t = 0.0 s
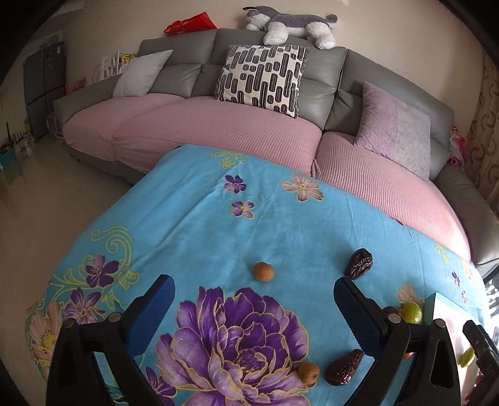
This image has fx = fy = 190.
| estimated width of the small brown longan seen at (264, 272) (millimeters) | 27 |
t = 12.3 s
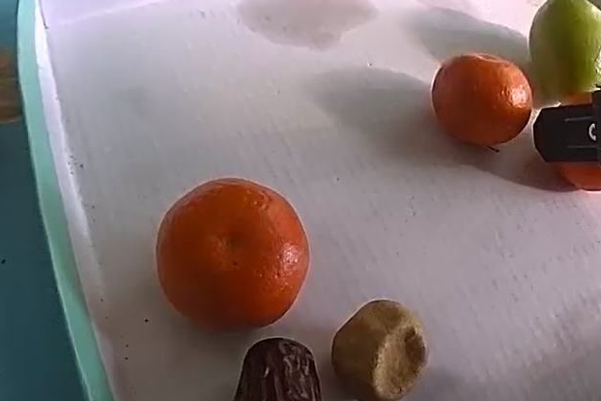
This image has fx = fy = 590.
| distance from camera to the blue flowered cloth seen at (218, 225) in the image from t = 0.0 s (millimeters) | 281 |
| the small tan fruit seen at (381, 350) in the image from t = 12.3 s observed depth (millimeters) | 140 |
